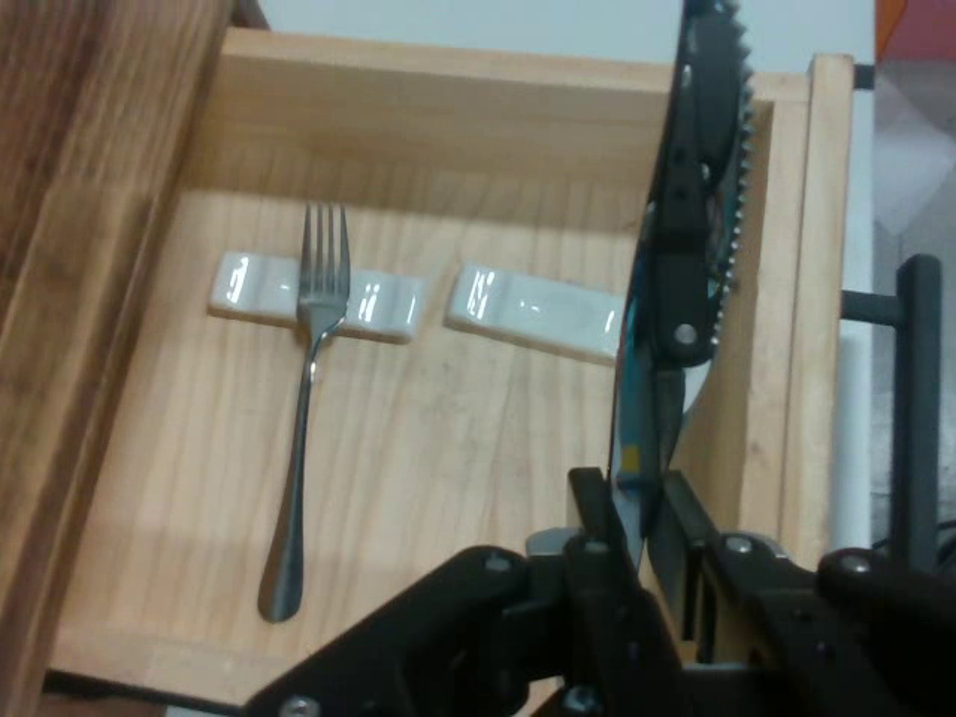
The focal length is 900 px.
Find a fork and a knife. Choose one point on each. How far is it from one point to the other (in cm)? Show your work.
Fork: at (323, 296), depth: about 47.1 cm
Knife: at (690, 271), depth: about 14.7 cm
Gap in the image plane: about 11.7 cm
Depth gap = 47.1 - 14.7 = 32.4 cm
Straight-line distance = sqrt(gap in the image plane^2 + depth gap^2) = sqrt(11.7^2 + 32.4^2) = 34.4 cm
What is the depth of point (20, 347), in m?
0.37
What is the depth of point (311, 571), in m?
0.44
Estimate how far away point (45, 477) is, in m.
0.35
